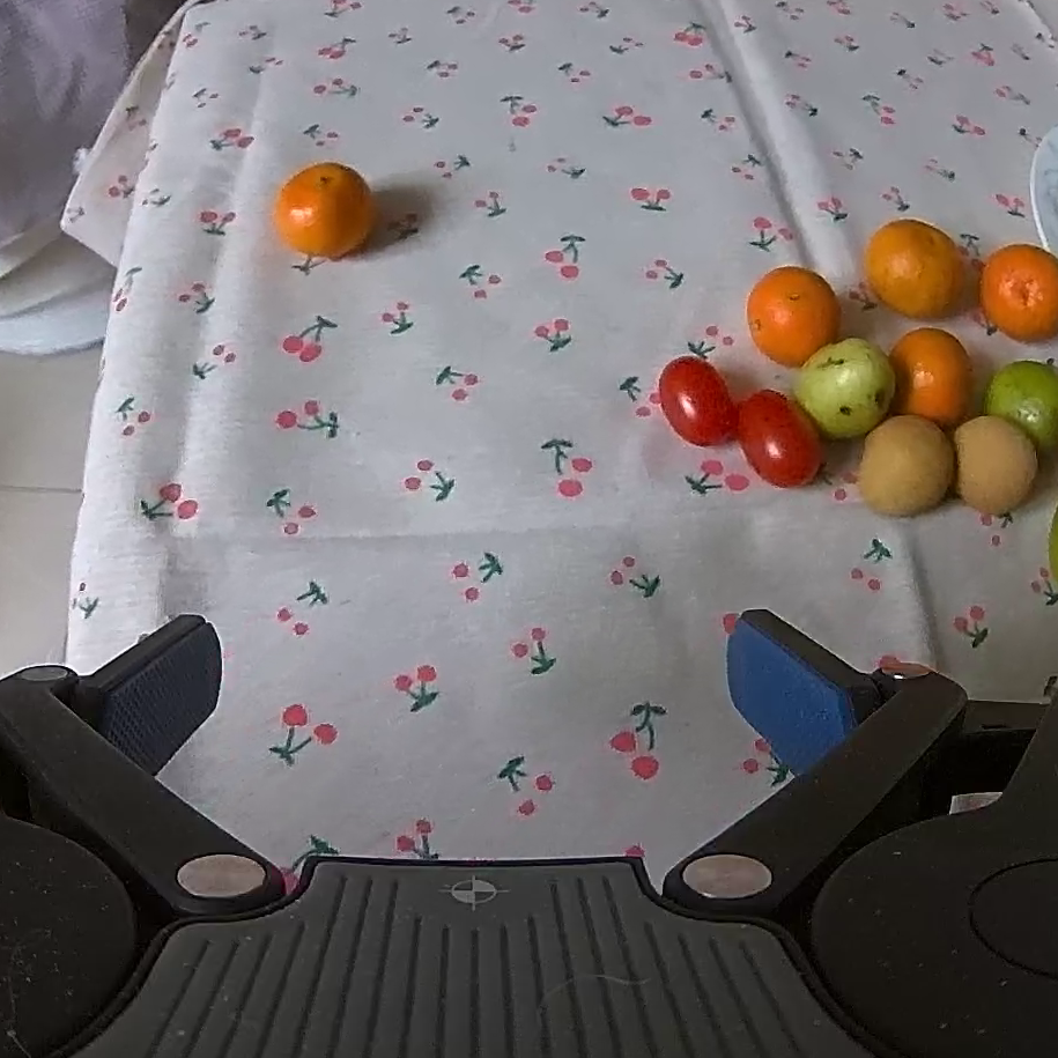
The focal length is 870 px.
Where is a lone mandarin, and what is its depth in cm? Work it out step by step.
Position in the image: (322, 211)
Opposite edges: (274, 229), (373, 196)
Size in pixels = sqrt((373 - 274)^2 + (229 - 196)^2) = 104 px
Real size ≈ 3.5 cm
Depth = focal length * real size / size in pixels = 870 * 3.5 / 104 = 29.3 cm
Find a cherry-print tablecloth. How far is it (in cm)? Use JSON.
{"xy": [475, 357], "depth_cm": 26.4}
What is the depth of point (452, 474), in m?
0.242
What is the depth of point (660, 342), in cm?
26.5
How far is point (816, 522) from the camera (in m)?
0.229
